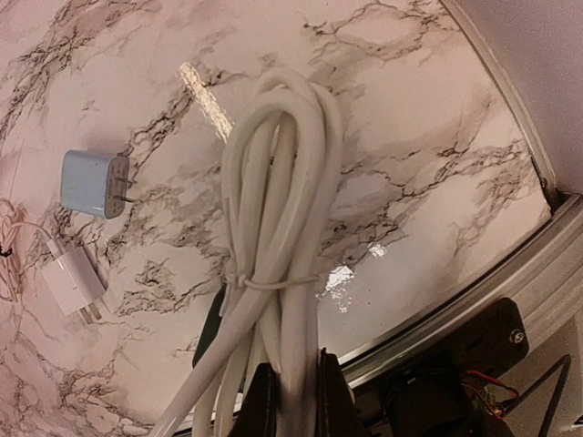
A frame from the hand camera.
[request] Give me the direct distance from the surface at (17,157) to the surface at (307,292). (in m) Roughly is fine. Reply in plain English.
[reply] roughly 0.28 metres
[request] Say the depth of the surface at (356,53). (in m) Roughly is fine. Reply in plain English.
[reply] I'd say 0.18 metres.
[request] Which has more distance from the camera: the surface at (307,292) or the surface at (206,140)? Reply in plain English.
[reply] The surface at (206,140) is further away.
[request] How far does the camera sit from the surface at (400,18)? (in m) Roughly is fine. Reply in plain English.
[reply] Looks like 0.17 metres.
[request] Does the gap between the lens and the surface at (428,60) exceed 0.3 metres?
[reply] no
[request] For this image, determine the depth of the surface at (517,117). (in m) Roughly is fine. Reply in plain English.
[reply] Close to 0.18 metres.
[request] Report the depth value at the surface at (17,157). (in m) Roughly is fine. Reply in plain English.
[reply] Roughly 0.21 metres.
